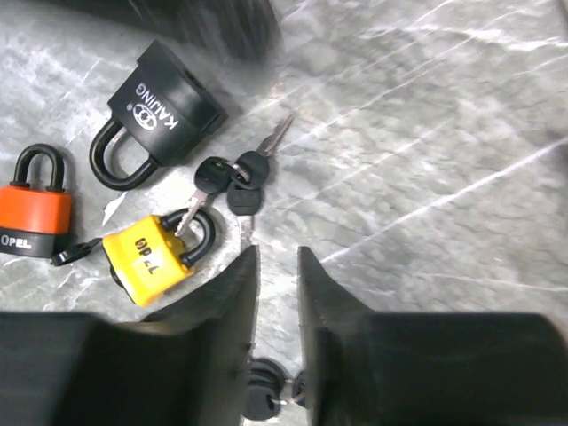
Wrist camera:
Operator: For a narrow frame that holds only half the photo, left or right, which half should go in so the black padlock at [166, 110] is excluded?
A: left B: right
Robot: B
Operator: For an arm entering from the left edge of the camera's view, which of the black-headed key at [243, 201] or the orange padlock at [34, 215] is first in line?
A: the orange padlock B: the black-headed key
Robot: A
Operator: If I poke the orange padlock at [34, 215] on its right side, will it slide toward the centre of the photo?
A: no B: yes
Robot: A
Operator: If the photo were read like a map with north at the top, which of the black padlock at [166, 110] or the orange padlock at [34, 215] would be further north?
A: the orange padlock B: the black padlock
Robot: B
